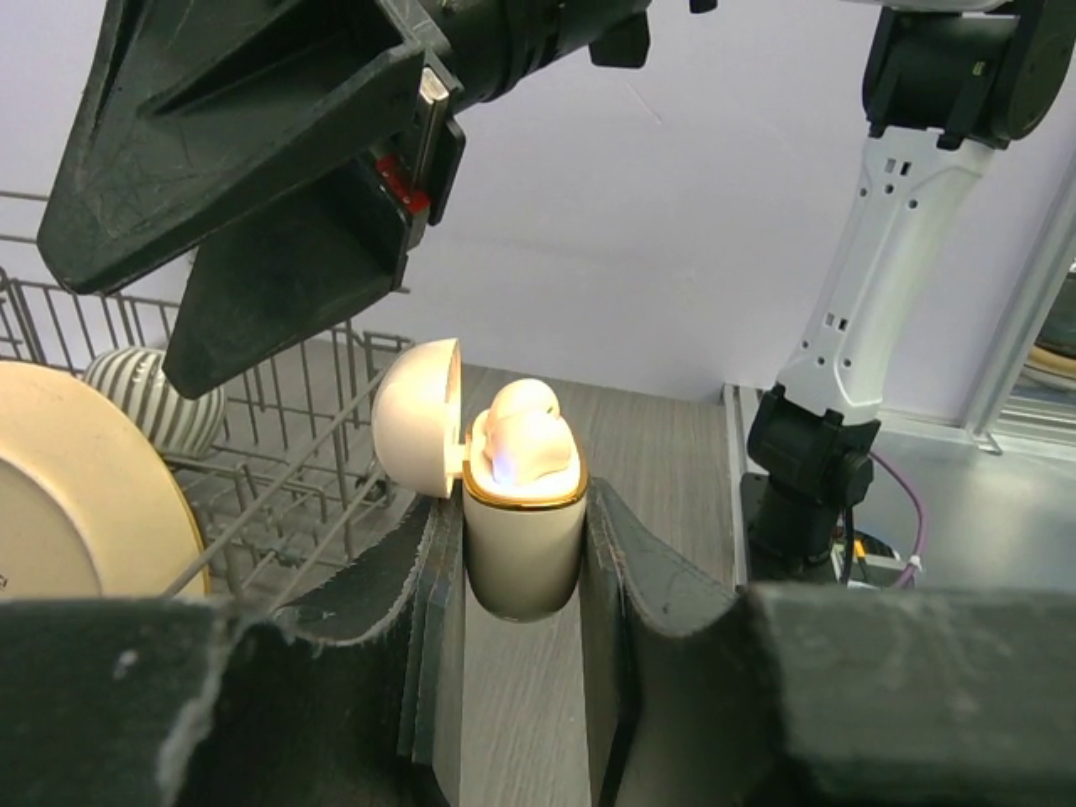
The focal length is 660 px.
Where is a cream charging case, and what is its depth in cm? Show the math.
Pixel: (525, 528)
Endpoints: (407, 351), (574, 585)
Size in pixels = sqrt((574 - 407)**2 + (585 - 351)**2) = 287 px
True size ~ 5.3 cm
Depth = focal length * true size / size in pixels = 660 * 5.3 / 287 = 12.2 cm
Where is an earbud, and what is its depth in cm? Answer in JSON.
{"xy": [528, 444], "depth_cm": 11.6}
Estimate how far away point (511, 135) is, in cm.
74.5
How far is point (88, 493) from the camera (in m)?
0.284
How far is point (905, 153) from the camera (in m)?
0.407
